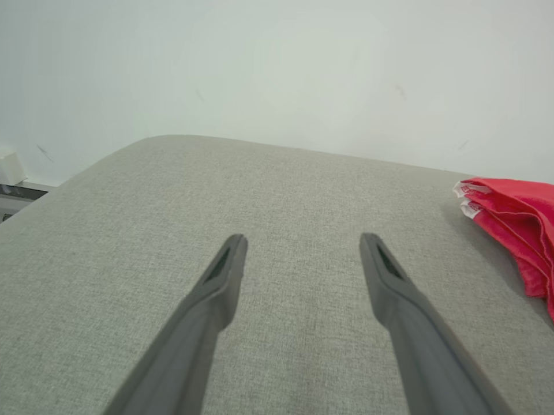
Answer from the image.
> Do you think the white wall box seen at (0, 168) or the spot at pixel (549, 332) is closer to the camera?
the spot at pixel (549, 332)
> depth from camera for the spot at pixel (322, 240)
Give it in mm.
252 mm
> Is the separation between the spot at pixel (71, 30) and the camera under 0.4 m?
nope
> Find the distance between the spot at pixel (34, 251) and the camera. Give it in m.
0.245 m
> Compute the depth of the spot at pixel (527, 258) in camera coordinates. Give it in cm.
20.9 cm
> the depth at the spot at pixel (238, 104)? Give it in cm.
60.0 cm
